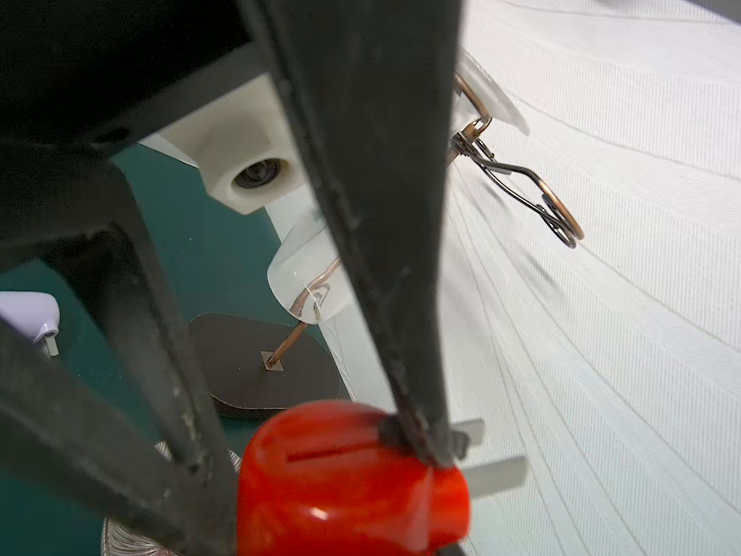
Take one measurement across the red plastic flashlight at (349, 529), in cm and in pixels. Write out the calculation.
Actual span ~ 4.3 cm
Edges: (238, 529), (469, 529)
Apparent span = 469 - 238 = 231 px
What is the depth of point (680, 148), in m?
0.346
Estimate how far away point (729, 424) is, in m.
0.311
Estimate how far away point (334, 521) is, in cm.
6.3
